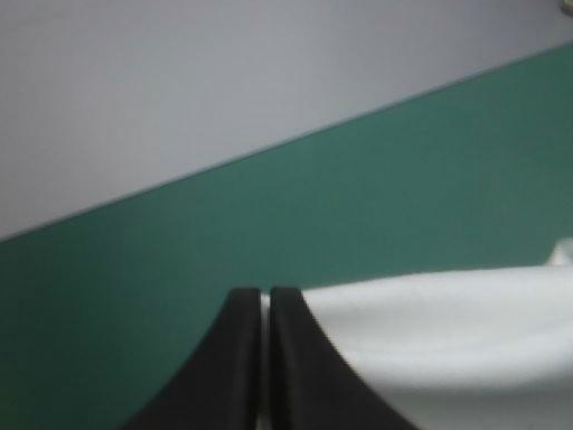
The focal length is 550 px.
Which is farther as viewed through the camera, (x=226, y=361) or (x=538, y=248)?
(x=538, y=248)

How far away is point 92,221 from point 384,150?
30.4 cm

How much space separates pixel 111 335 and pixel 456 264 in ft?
0.988

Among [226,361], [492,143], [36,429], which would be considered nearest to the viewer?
[226,361]

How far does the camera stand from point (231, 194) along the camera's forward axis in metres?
0.548

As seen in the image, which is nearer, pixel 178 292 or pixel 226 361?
pixel 226 361

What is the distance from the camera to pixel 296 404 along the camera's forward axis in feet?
0.252

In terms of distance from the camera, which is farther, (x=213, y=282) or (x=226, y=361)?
(x=213, y=282)

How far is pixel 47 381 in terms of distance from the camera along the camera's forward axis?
1.438ft

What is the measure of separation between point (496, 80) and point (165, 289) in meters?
0.444

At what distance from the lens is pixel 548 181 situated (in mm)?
558

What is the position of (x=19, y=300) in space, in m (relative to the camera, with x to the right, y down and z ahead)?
(-0.231, 0.074, 0.478)

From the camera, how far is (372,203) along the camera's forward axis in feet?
1.776

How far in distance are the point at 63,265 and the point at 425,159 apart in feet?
1.207

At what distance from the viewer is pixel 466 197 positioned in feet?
1.788

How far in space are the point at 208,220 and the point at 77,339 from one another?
155 millimetres

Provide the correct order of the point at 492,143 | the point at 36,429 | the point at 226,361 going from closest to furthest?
1. the point at 226,361
2. the point at 36,429
3. the point at 492,143

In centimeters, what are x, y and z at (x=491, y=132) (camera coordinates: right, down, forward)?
(21.8, -8.8, 59.7)

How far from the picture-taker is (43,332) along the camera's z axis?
0.462m

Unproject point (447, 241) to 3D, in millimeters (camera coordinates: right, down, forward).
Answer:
(146, 23, 515)

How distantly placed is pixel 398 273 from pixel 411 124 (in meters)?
0.190

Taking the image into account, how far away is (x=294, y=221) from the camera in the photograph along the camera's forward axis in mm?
528

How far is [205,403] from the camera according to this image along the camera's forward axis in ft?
0.247
